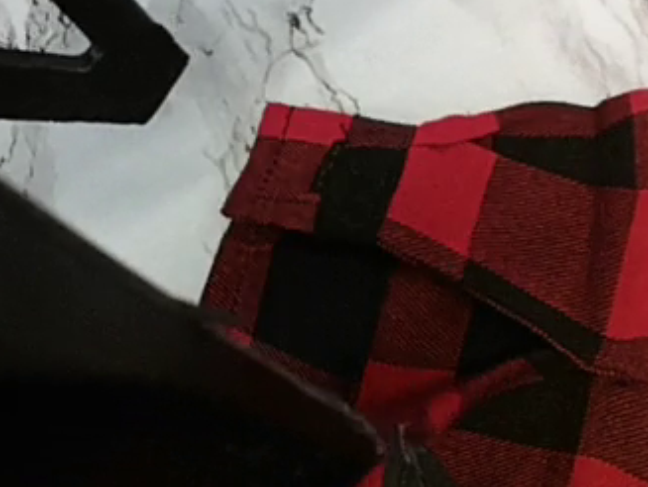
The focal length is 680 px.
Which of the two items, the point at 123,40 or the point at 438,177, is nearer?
the point at 123,40

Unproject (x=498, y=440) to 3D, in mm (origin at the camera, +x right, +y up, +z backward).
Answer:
(40, -45, -150)

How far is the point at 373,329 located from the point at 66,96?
88mm

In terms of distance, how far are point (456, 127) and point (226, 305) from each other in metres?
0.072

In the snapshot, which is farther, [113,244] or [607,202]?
[113,244]

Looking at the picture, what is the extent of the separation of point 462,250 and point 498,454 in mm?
48

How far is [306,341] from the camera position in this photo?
163mm

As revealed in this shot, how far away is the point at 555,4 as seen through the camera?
0.169 meters

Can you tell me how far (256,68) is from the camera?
7.28 inches

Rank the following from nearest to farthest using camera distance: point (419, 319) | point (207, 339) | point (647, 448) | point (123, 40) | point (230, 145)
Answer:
point (207, 339)
point (123, 40)
point (647, 448)
point (419, 319)
point (230, 145)

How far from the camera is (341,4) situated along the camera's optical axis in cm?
18.3

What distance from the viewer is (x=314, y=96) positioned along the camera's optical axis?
18.0 cm

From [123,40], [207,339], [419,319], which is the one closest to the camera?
[207,339]

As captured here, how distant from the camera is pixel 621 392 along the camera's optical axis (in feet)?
0.460

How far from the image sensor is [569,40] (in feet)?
0.547

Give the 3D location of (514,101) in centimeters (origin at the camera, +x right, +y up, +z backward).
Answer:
(4.9, 3.5, -16.7)

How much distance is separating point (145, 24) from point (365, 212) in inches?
2.82

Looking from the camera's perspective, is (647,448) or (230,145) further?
(230,145)

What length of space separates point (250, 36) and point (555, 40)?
0.085m

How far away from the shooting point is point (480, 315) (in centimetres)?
15.5

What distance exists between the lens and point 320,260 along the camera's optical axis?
0.540 ft

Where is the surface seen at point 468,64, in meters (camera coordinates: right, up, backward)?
(0.038, 0.046, -0.172)
